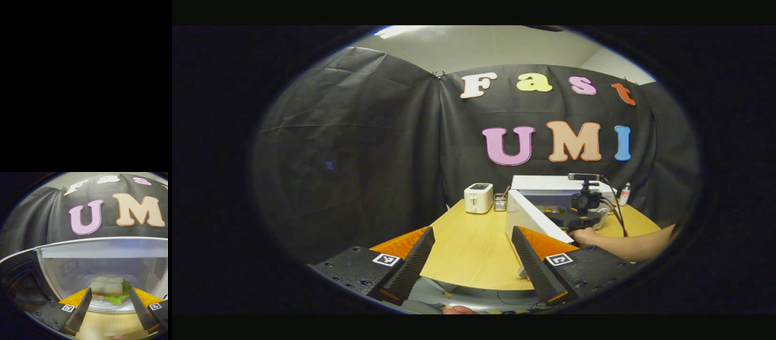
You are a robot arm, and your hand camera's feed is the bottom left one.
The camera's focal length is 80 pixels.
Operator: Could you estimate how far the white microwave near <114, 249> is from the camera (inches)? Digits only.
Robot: 4
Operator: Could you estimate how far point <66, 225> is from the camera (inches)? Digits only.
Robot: 22
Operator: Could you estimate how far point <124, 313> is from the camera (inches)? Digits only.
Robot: 6
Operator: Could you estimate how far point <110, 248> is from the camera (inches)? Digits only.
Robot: 4
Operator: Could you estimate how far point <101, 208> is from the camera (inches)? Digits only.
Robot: 17
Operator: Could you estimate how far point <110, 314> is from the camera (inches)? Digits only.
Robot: 6
